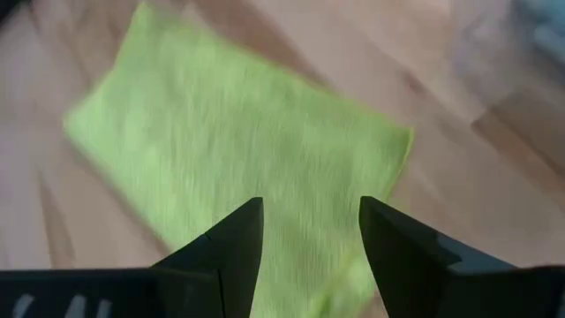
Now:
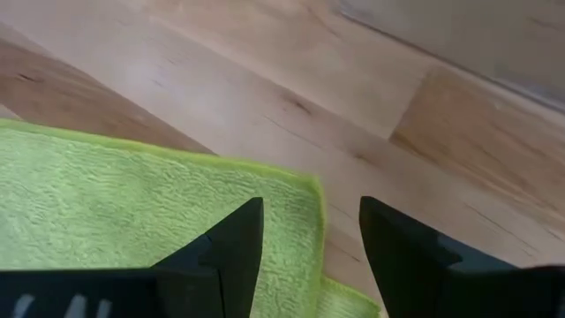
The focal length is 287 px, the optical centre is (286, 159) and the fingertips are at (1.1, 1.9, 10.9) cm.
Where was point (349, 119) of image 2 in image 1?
[443, 103]
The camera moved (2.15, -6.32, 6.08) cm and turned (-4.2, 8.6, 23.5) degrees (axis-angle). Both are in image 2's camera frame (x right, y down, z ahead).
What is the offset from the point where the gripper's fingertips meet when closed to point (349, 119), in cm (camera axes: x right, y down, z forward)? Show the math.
Same point in image 1: (443, 103)
Lens distortion: small
Corrected for the turn = (443, 103) rotated by (4.2, -8.6, -23.5) degrees = (358, 38)
Parallax in y = 38 − 119 = -81 px
Pixels from centre = 38 − 159 = -121 px
Depth = (focal length × move down − pixels from centre × move ahead) / parallax = (287 × (-6.32) − (-121) × 6.08) / (-81) = (-1813.84 − (-735.68)) / (-81) = -1078.16 / (-81) = 13.3 cm
Right of the camera = (x − centre x) × depth / focal length = (349 − 286) × 13.3 / 287 = 2.9 cm
Down from the camera = (y − centre y) × depth / focal length = (119 − 159) × 13.3 / 287 = -1.9 cm
Offset = (right, down, depth) − fingertips = (2.9, -1.9, 13.3) − (1.1, 1.9, 10.9) = (1.8, -3.8, 2.4) cm
Between the fingers? no
